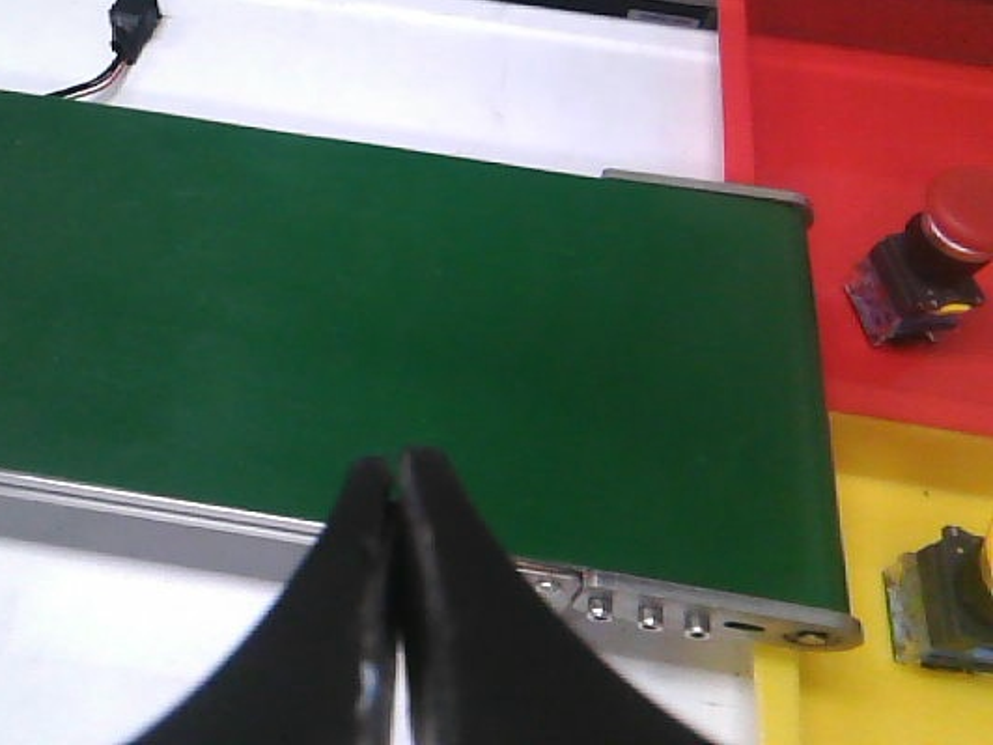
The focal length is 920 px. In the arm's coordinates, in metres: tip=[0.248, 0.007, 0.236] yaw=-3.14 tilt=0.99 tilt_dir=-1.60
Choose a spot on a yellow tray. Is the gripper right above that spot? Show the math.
Yellow tray: pixel (911, 478)
Where the gripper would land: below the picture
Offset right in the picture ≈ 0.200 m
Offset up in the picture ≈ 0.101 m
Picture right, in the arm's axes = (cos(yaw), sin(yaw)) = (cos(-3.14), sin(-3.14)) = (-1.000, -0.002)
Picture up, in the arm's axes = (-sin(yaw), cos(yaw)) = (0.002, -1.000)
Move = offset right × picture right + offset up × picture up = 0.200 × (-1.000, -0.002) + 0.101 × (0.002, -1.000) = (-0.200, -0.101) m
Goal = tip + move = (0.248, 0.007) + (-0.200, -0.101) = (0.048, -0.094) m
Length of the move = √((-0.200)² + (-0.101)²) = 0.224 m
Lined up (within 0.02 m)? 0.224 ≥ 0.02, so no
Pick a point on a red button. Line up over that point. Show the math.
Red button: pixel (962, 193)
Where the gripper would land: below the picture
Offset right in the picture ≈ 0.210 m
Offset up in the picture ≈ 0.180 m
Picture right, in the arm's axes = (cos(yaw), sin(yaw)) = (cos(-3.14), sin(-3.14)) = (-1.000, -0.002)
Picture up, in the arm's axes = (-sin(yaw), cos(yaw)) = (0.002, -1.000)
Move = offset right × picture right + offset up × picture up = 0.210 × (-1.000, -0.002) + 0.180 × (0.002, -1.000) = (-0.210, -0.180) m
Goal = tip + move = (0.248, 0.007) + (-0.210, -0.180) = (0.038, -0.173) m
Length of the move = √((-0.210)² + (-0.180)²) = 0.277 m
Lined up before moving (within 0.02 m)? 0.277 ≥ 0.02, so no
